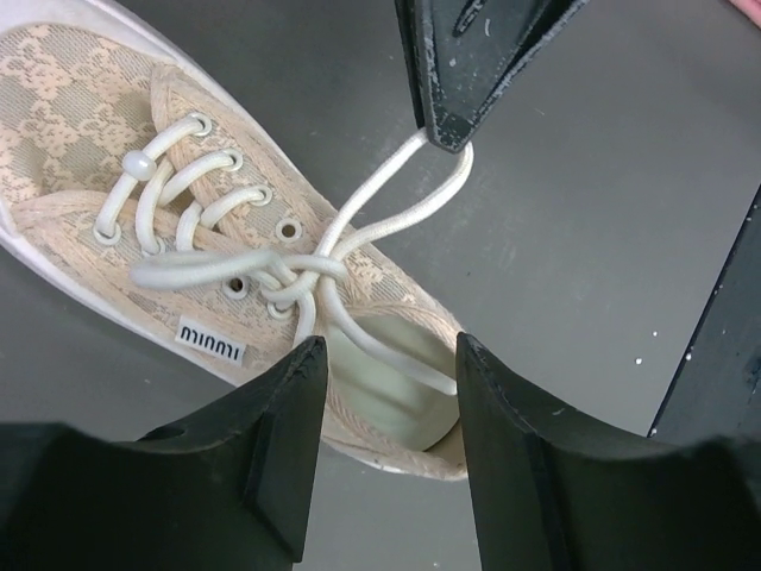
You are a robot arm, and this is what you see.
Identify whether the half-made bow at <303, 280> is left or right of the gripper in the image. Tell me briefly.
Left.
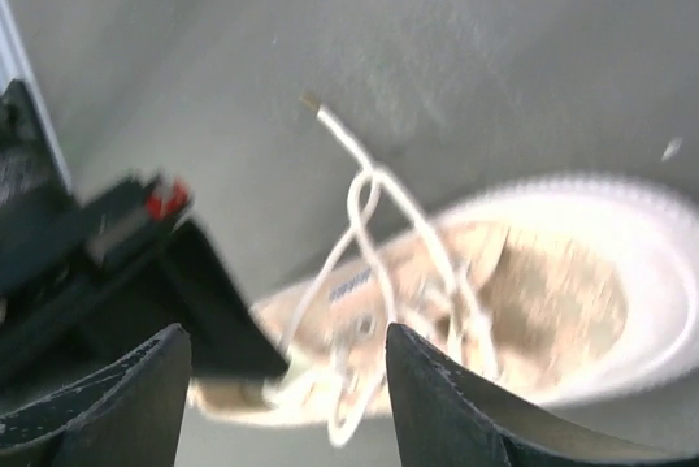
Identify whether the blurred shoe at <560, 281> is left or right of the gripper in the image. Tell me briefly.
Right.
